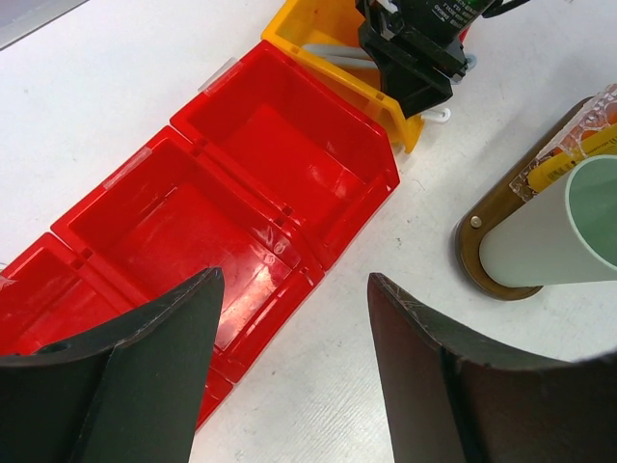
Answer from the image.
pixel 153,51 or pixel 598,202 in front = pixel 598,202
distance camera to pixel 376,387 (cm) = 35.0
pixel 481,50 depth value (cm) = 47.6
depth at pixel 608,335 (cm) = 39.5
